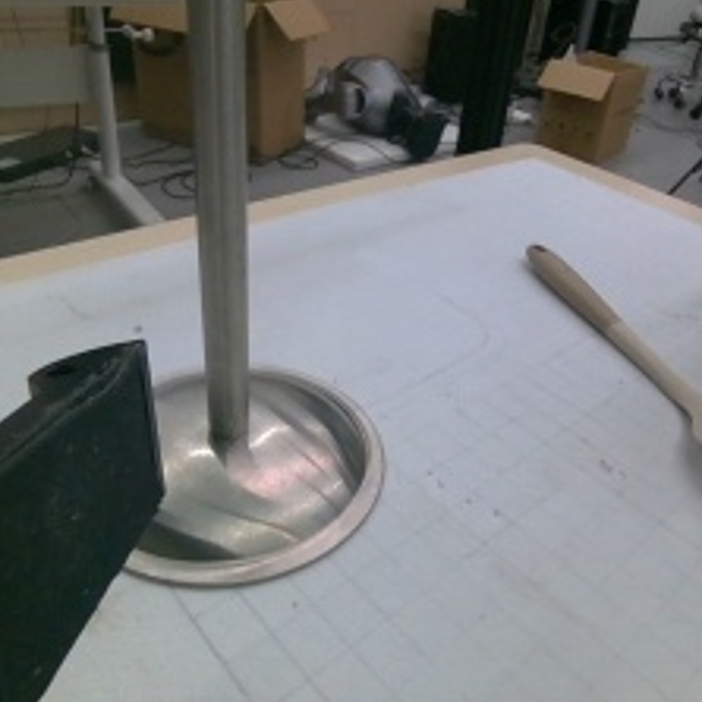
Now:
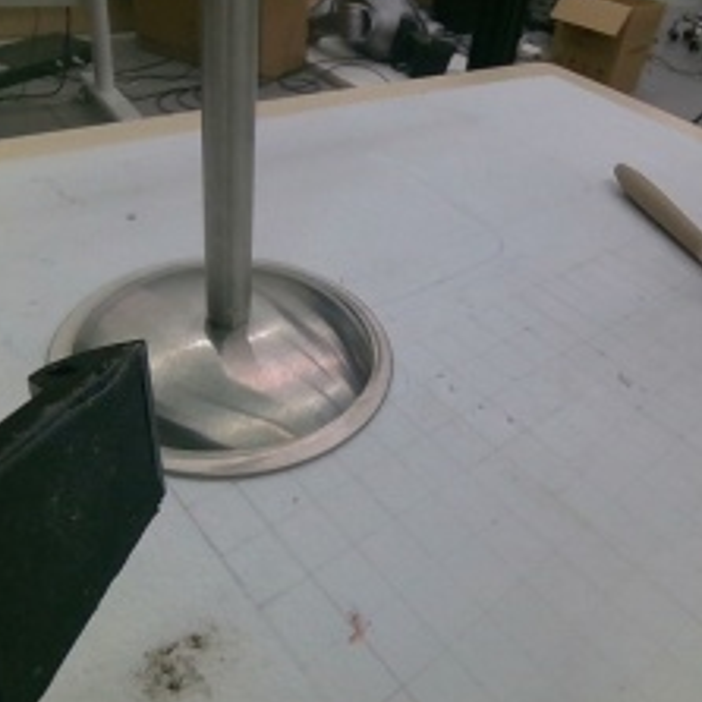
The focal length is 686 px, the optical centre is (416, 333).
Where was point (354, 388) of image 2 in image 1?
[350, 487]
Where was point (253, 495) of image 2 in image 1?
[255, 602]
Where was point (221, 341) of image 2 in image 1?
[224, 452]
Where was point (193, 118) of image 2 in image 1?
[191, 221]
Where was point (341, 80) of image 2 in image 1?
[339, 155]
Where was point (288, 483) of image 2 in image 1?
[287, 588]
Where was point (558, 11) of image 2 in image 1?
[544, 80]
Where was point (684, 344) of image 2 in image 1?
[663, 426]
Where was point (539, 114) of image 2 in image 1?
[522, 199]
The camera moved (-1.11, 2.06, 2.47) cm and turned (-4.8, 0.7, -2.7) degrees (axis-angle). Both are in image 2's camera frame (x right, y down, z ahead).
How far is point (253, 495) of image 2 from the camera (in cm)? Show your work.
In image 1: (255, 602)
Lens distortion: small
With the camera's turn undone = (255, 602) rotated by (4.8, -0.7, 2.7) degrees = (240, 531)
Shift in y = 531 - 495 = 36 px
Pixels from centre = 531 - 333 = 198 px
Depth = (focal length · move down - pixels from centre · move ahead) / shift = (686 · 2.06 - 198 · 2.47) / 36 = (1413.16 - 489.06) / 36 = 924.1 / 36 = 25.7 cm
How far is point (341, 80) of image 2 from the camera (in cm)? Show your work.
In image 1: (339, 155)
Lens distortion: small
With the camera's turn undone = (339, 155) rotated by (4.8, -0.7, 2.7) degrees = (338, 88)
Shift in y = 88 - 80 = 8 px, too small to triangulate
Depth by eye ≈ 225.2 cm
